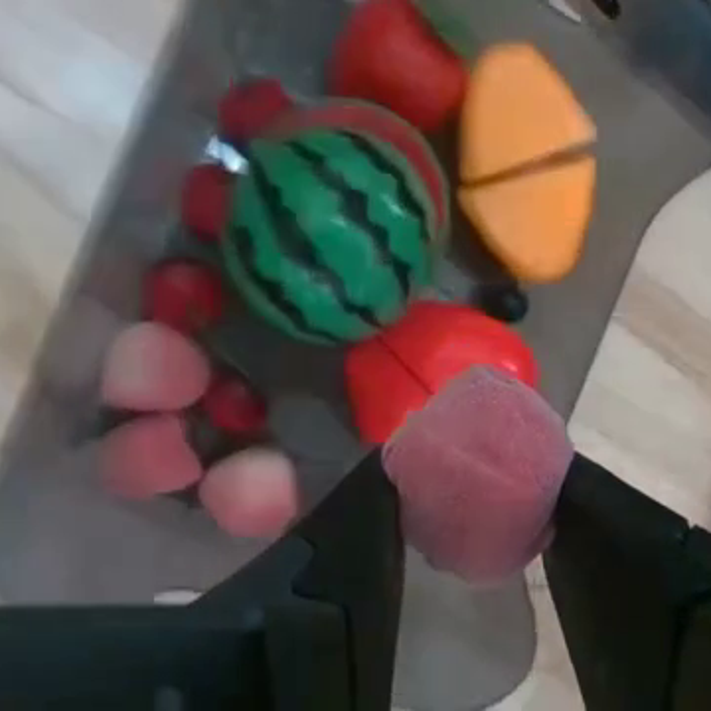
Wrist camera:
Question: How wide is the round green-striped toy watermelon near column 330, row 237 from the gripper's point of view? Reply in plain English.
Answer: Maybe 5.5 centimetres.

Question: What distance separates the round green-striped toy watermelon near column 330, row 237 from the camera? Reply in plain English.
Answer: Around 16.4 centimetres.

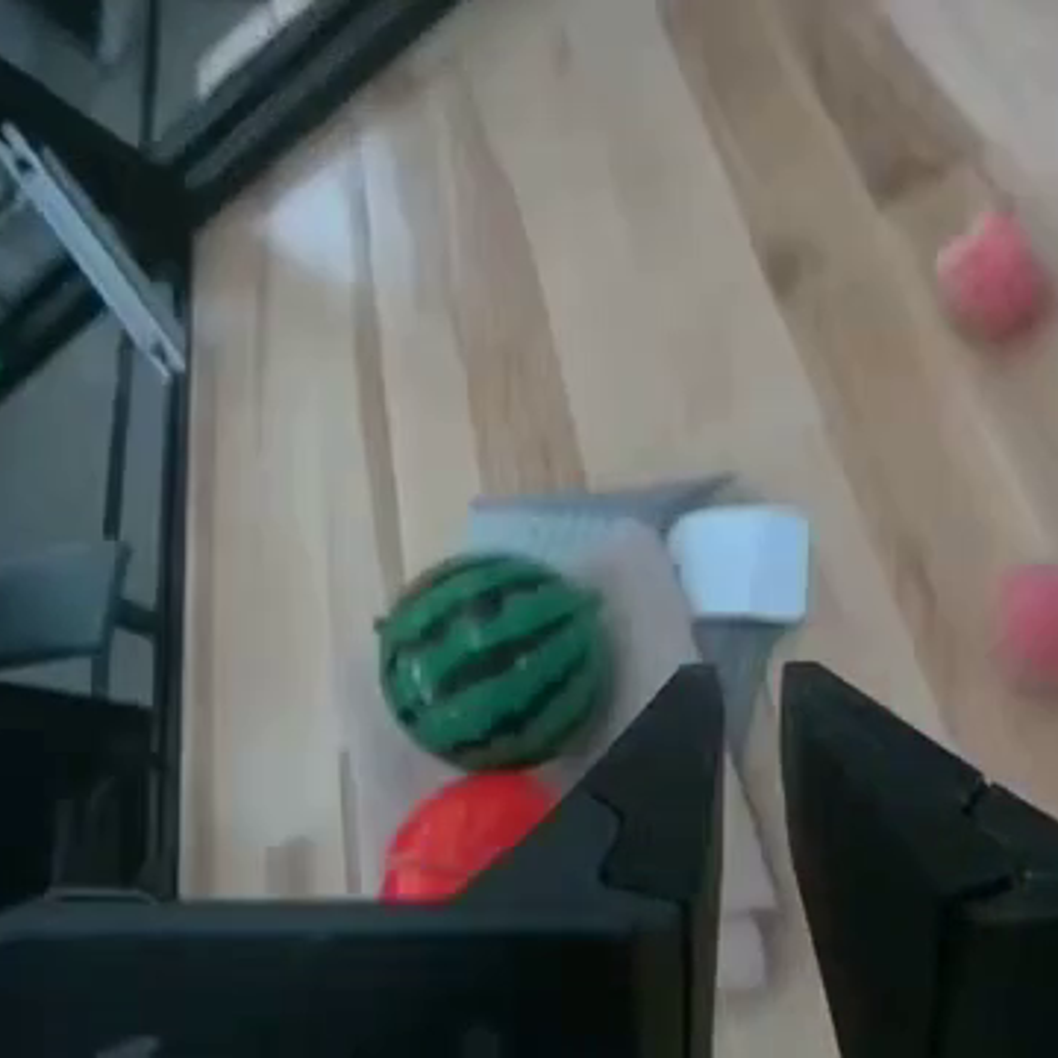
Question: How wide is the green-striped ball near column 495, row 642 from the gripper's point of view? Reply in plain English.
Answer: Maybe 6.1 centimetres.

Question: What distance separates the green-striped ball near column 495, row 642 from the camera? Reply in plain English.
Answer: Around 23.9 centimetres.

